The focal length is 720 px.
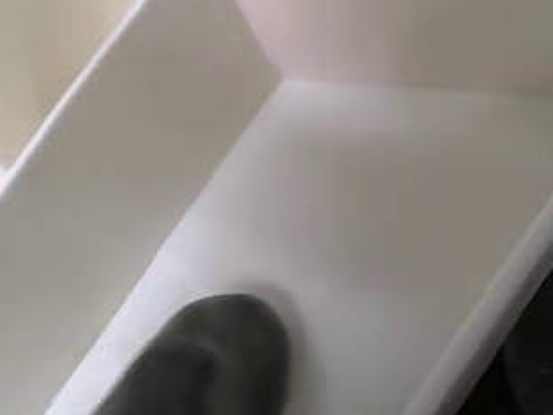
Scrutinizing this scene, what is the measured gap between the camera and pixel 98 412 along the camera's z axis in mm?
80

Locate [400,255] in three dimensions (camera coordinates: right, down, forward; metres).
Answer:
(0.018, 0.007, 0.102)

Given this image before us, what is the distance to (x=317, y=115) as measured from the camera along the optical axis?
0.379 ft

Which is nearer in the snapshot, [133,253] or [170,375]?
[170,375]

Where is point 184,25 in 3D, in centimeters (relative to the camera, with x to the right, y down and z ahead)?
(-1.3, -2.6, 10.8)

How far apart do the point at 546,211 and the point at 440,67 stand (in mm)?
42

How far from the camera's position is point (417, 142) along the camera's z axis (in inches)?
4.26

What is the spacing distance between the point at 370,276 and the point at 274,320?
0.050 feet

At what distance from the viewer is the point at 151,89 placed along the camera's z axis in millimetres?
109

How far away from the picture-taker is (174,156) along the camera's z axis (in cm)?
11.5

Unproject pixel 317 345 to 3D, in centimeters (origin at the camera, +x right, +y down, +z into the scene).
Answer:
(0.6, 2.0, 10.1)

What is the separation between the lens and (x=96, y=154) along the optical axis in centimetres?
10.6

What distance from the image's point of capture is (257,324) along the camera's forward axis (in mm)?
104

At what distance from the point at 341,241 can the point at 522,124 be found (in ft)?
0.101

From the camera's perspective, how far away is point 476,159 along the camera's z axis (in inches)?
4.05

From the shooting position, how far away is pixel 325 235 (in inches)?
4.26

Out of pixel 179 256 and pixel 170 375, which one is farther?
pixel 179 256

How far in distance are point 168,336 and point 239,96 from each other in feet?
0.137

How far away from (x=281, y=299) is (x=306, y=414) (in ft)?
0.061
